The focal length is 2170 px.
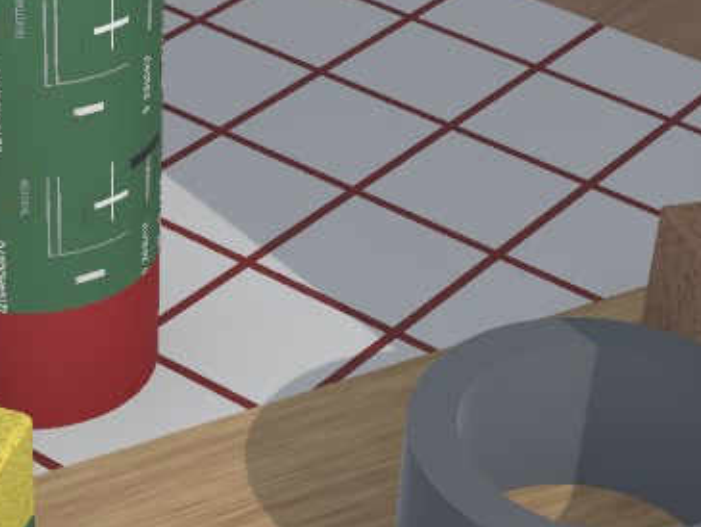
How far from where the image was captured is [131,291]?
0.601 meters

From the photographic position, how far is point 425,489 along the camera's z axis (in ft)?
1.729

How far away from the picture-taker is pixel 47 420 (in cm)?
60.6

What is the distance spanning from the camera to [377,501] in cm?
59.1

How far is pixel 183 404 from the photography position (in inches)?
24.44
